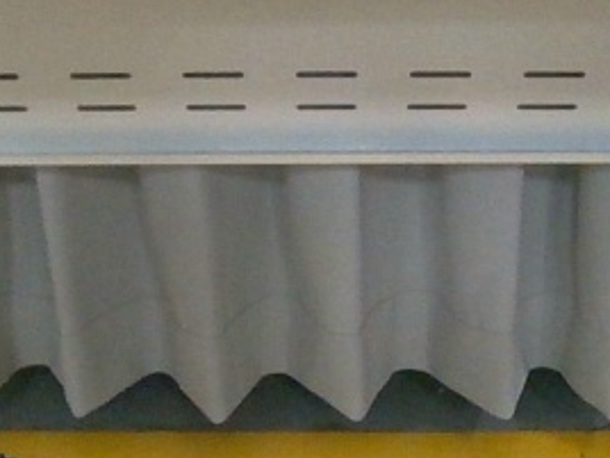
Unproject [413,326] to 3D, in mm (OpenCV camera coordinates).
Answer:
(110, 101, 929)

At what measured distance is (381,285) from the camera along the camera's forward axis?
89.0 centimetres

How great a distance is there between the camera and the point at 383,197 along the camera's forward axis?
828 millimetres

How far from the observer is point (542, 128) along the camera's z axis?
0.758 meters

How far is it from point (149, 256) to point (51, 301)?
114 mm

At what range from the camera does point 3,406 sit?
3.180 ft

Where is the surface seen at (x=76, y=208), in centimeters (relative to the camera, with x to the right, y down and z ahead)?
(-20.8, -1.8, 82.1)

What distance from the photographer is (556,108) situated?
748mm

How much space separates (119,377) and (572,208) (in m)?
0.476

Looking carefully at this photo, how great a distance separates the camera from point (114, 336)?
35.77 inches

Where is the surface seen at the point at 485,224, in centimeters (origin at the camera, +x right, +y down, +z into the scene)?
(16.5, -0.4, 83.6)

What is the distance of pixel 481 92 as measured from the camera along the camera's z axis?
2.514ft

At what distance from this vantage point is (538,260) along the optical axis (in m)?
0.883

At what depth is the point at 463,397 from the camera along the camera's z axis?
0.985 metres

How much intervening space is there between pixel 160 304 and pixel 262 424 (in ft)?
0.550
